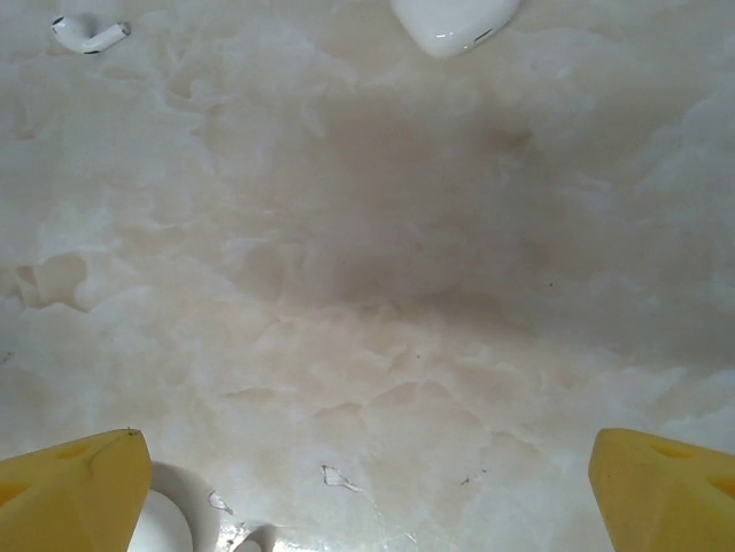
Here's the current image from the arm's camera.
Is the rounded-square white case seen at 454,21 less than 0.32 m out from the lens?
yes
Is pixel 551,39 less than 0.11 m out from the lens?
no
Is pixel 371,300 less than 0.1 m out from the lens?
no
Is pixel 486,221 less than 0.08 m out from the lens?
no
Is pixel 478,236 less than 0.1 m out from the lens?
no
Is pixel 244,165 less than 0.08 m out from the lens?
no
